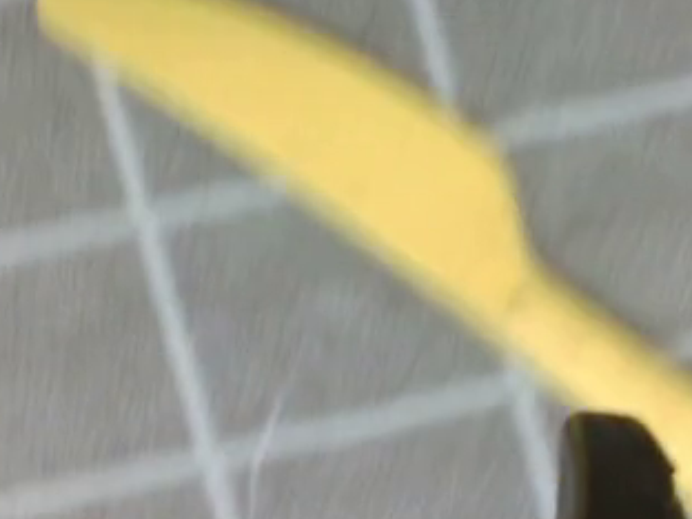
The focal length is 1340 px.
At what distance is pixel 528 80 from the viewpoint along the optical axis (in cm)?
20.5

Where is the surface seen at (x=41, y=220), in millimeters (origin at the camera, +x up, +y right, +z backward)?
(6, -47, -205)

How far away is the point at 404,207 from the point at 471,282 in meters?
0.016

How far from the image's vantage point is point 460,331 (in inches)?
8.27

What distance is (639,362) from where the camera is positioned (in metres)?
0.211

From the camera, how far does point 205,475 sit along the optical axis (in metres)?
0.212

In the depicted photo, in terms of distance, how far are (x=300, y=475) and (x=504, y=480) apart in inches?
1.26

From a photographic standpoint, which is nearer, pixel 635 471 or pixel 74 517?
pixel 635 471

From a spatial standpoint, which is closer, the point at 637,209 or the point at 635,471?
the point at 635,471

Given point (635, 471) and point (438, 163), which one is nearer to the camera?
point (635, 471)

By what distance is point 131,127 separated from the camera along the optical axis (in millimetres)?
204

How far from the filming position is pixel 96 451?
0.210 metres

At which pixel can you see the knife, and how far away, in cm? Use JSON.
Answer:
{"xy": [380, 169], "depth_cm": 20.6}

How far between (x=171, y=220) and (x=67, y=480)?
1.71 inches

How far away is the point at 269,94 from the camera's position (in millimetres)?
204

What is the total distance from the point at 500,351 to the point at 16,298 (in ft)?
0.247

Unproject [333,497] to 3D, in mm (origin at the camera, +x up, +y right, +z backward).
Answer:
(-37, -2, -213)

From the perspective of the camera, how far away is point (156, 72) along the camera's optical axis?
203mm
